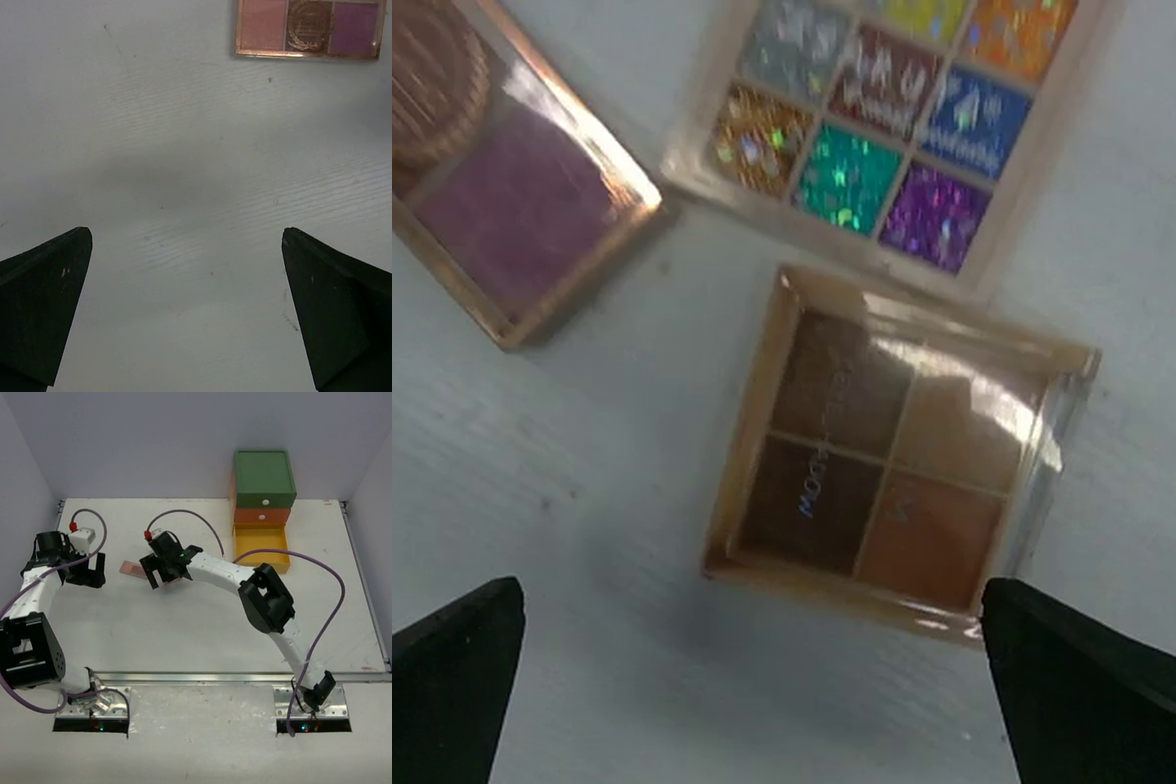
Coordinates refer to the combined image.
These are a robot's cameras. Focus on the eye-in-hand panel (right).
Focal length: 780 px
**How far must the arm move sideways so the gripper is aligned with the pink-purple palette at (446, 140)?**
0.060 m to the left.

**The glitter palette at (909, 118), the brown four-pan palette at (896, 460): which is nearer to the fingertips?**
The brown four-pan palette.

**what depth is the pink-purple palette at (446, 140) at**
Approximately 0.154 m.

